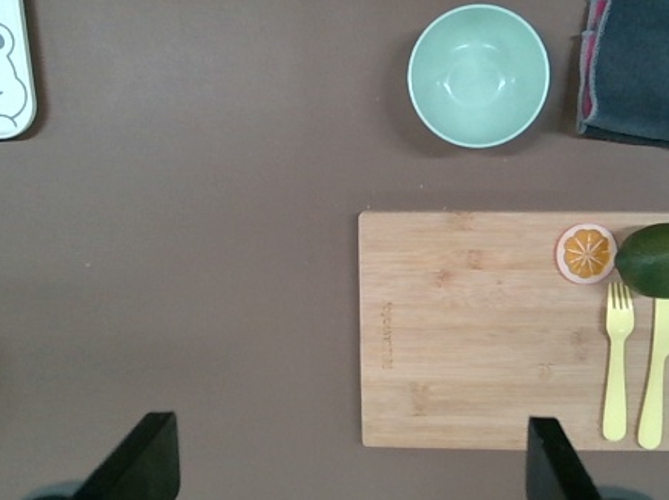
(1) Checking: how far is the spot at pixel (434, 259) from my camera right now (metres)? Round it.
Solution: 0.56 metres
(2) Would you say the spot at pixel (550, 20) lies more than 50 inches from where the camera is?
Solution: No
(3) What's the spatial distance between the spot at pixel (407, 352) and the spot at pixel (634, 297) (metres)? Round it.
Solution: 0.22 metres
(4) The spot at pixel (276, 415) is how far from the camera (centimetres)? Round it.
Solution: 63 centimetres
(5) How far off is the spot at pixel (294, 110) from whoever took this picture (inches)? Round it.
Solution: 22 inches
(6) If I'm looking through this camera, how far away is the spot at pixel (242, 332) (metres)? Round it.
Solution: 0.62 metres
